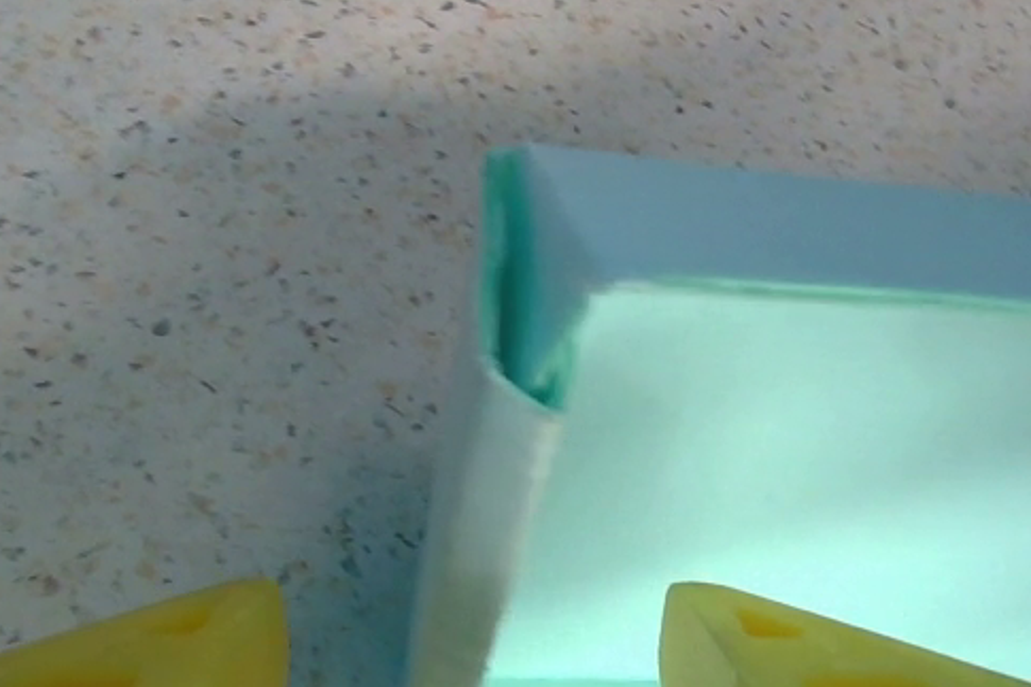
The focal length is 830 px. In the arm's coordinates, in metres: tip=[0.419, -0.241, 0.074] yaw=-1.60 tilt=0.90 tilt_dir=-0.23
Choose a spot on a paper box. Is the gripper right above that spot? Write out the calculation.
Paper box: pixel (955, 439)
Going straight down, the gripper lands at: (391, 639)
Error right in the image: about 0.069 m
Error up in the image: about 0.026 m
Image right, in the arm's axes = (cos(yaw), sin(yaw)) = (cos(-1.60), sin(-1.60)) = (-0.029, -1.000)
Image up, in the arm's axes = (-sin(yaw), cos(yaw)) = (1.000, -0.029)
Move = error right * image right + error up * image up = 0.069 * (-0.029, -1.000) + 0.026 * (1.000, -0.029) = (0.024, -0.070) m
New position = tip + move = (0.419, -0.241) + (0.024, -0.070) = (0.443, -0.311) m
Distance to move = sqrt(0.024^2 + (-0.070)^2) = 0.074 m
Lined up (within 0.02 m)? 0.074 >= 0.02, so no
